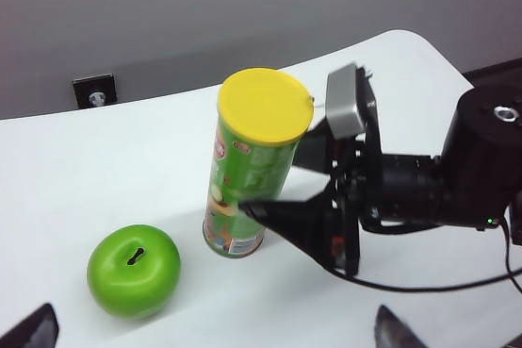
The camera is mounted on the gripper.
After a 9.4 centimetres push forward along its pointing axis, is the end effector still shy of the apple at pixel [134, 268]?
yes
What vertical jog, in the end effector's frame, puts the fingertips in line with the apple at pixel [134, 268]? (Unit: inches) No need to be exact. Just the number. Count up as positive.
-7
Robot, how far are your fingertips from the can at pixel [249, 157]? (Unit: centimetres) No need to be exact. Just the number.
21
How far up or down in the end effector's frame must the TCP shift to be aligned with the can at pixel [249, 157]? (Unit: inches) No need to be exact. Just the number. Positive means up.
-3
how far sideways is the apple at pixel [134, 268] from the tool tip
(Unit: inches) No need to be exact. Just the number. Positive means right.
-4
